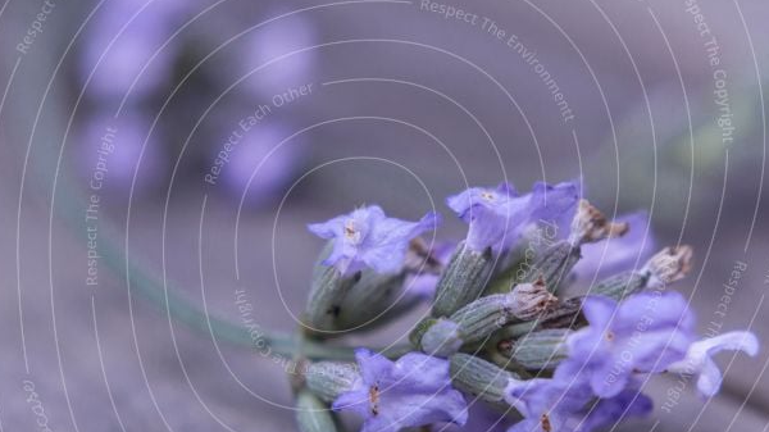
> closest to cam between the violet blossom at column 400, row 396 and the green stem at column 130, row 264?
violet blossom
> Guess how far pixel column 526, row 136 is from the lens. [cm]
19.3
> Report the depth value at the dried brown bud at column 594, row 224. [cm]
12.9
> Of pixel column 744, row 35 and the lavender sprig at column 508, row 324, which lies nearer to the camera?
lavender sprig at column 508, row 324
> Where along the depth axis is the flower bud at column 485, row 318, counting from the camera? [cm]
12.5
> Which is further into the scene, pixel column 650, row 0 or pixel column 167, row 418?
pixel column 650, row 0
